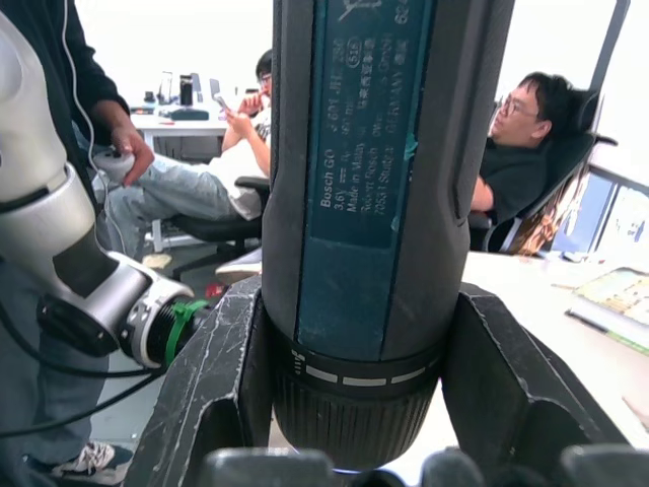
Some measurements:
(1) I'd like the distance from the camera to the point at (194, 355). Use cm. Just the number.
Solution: 6.4
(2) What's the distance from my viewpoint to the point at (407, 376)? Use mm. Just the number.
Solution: 75
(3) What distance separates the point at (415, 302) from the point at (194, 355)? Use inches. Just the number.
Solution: 1.5
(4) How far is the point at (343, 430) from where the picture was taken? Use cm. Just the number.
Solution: 8.0
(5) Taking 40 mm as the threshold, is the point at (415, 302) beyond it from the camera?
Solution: Yes.
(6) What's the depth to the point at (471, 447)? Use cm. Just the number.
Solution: 7.3
